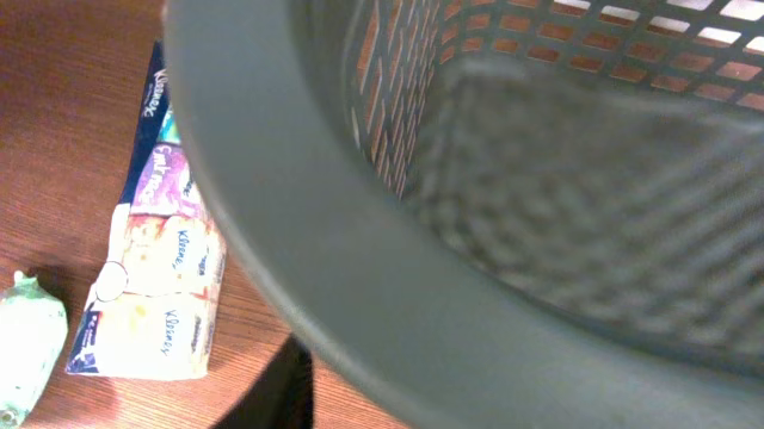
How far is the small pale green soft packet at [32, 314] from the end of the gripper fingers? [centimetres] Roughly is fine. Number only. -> 30
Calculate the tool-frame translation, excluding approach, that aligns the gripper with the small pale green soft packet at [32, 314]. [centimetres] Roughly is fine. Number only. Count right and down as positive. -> (-24, 11)
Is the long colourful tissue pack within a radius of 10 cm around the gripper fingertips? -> No
